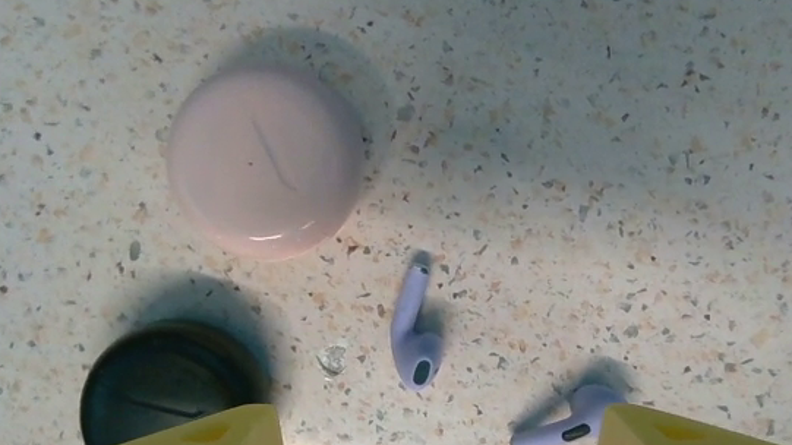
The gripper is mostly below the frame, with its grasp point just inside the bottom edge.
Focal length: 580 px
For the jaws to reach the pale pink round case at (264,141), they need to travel four centimetres to the left, three centimetres up and six centimetres forward.
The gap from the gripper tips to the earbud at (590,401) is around seven centimetres.
